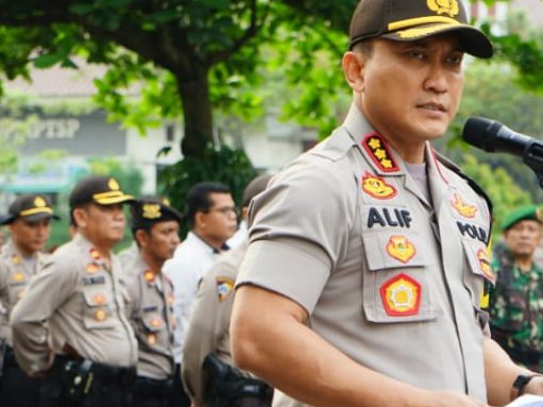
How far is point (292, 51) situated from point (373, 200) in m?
14.8

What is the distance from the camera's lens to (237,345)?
3070 millimetres

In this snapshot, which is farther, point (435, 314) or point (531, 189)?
point (531, 189)

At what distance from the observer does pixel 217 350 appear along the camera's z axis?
6521 mm

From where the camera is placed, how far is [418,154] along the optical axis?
335 cm

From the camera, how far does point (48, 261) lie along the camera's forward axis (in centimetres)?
724

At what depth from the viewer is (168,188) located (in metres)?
14.9

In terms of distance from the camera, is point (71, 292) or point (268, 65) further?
point (268, 65)

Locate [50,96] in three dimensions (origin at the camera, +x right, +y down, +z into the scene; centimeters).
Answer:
(-766, -372, 5409)

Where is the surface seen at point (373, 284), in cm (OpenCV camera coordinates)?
(21, 16, 314)

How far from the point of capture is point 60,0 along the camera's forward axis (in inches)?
553

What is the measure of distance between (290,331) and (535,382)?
65cm

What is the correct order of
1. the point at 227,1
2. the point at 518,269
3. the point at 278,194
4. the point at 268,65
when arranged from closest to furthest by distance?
the point at 278,194, the point at 518,269, the point at 227,1, the point at 268,65

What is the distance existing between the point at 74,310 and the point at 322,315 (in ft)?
13.8

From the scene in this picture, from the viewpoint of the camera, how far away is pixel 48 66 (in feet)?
41.6

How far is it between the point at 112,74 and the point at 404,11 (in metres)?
13.8

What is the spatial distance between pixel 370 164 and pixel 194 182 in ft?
36.4

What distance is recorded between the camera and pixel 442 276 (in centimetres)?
325

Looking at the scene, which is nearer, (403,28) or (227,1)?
(403,28)

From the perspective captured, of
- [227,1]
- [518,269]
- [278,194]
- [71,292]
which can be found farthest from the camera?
[227,1]

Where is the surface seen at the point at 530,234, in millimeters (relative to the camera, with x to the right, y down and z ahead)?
(1568, 186, 9387)

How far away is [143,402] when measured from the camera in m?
7.61

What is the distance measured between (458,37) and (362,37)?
203 millimetres
